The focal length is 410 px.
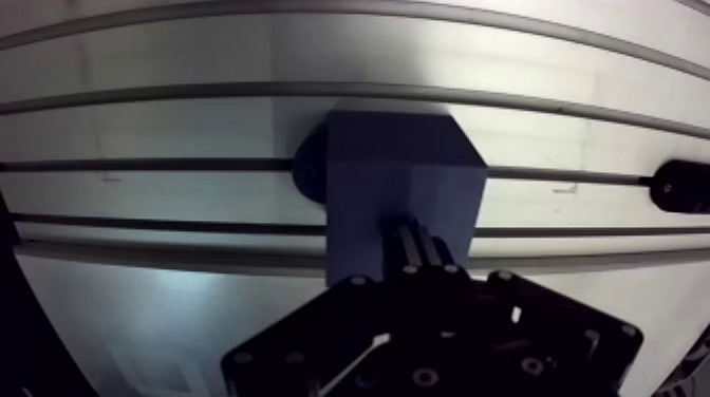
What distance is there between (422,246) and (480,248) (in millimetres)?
154

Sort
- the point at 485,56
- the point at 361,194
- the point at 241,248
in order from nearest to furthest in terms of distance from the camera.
1. the point at 361,194
2. the point at 485,56
3. the point at 241,248

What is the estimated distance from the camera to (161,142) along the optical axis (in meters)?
0.244

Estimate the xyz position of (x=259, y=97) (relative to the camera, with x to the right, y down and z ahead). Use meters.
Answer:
(-0.047, -0.062, 0.231)

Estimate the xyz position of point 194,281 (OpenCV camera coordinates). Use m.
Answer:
(-0.111, 0.060, 0.292)

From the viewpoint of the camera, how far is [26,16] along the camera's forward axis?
0.626 ft

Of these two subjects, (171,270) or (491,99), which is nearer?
(491,99)

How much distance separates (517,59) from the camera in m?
0.216

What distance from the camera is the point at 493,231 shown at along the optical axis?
28.7cm

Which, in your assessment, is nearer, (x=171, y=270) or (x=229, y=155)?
(x=229, y=155)

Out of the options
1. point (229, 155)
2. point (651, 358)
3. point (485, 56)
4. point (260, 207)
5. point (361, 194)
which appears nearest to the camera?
point (361, 194)

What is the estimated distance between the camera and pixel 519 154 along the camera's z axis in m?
0.250

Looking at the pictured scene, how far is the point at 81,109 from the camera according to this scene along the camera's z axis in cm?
22.9

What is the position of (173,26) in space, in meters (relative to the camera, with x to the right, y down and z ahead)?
(-0.096, -0.102, 0.205)

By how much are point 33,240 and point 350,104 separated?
30.3 cm

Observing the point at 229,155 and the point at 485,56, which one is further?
the point at 229,155

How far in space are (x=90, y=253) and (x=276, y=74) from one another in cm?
21.5

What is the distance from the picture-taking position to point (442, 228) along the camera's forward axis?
0.640 ft

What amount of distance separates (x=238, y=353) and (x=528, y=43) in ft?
0.734

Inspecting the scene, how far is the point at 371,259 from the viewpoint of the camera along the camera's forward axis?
0.668ft

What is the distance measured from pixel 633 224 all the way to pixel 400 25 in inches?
10.14

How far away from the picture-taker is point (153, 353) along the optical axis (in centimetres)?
34.5

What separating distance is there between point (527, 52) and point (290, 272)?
219mm
